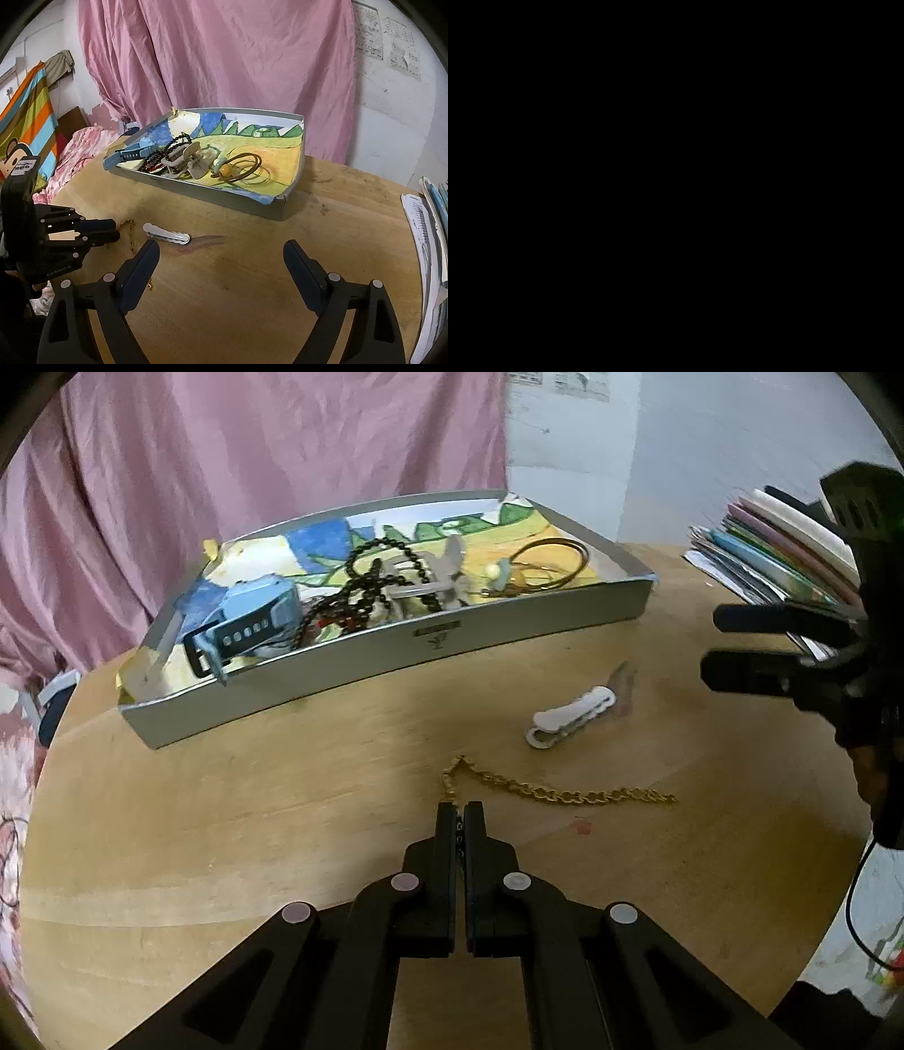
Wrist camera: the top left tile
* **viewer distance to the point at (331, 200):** 186 mm
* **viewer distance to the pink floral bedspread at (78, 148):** 1394 mm
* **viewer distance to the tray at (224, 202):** 193 mm
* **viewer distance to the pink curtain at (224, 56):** 611 mm
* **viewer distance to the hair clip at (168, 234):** 181 mm
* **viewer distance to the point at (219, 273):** 149 mm
